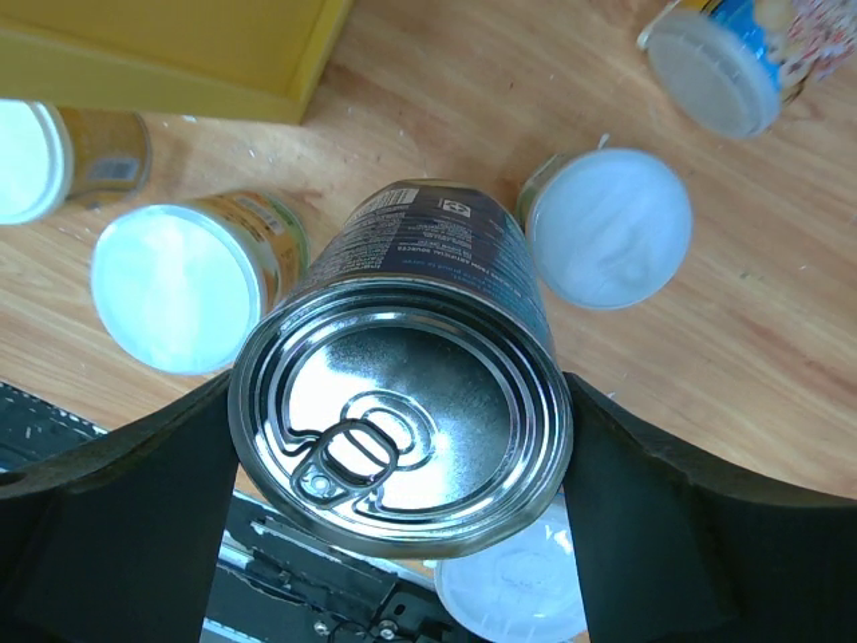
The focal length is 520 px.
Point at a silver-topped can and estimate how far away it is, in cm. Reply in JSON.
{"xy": [399, 405], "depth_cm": 11.4}
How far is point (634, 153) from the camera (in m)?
0.211
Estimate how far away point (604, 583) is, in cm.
10.0
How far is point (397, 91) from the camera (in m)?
0.270
